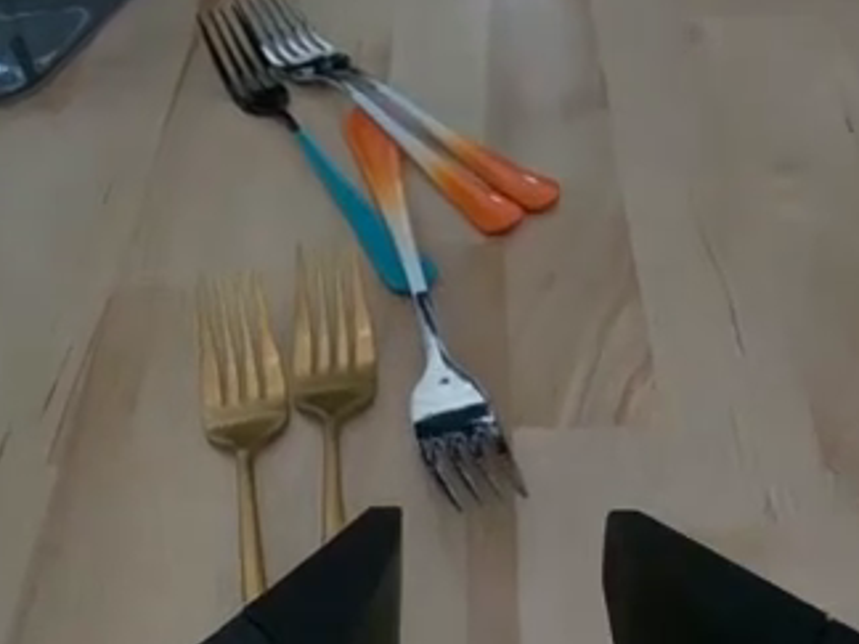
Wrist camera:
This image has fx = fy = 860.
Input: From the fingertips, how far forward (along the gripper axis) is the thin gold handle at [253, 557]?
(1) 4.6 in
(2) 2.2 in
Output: 1
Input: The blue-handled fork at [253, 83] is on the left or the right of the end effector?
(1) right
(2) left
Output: 2
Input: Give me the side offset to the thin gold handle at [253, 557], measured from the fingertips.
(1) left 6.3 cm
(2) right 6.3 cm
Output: 1
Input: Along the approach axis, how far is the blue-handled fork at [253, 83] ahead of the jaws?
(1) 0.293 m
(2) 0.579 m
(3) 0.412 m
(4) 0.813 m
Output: 1
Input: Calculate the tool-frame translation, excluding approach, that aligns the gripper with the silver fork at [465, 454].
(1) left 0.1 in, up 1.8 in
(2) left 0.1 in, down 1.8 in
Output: 2
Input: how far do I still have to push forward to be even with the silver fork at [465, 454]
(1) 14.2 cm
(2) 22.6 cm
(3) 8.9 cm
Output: 1
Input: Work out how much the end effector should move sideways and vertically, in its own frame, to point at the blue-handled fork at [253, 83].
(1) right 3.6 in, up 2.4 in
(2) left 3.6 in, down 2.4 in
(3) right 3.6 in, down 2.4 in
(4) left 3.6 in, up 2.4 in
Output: 4
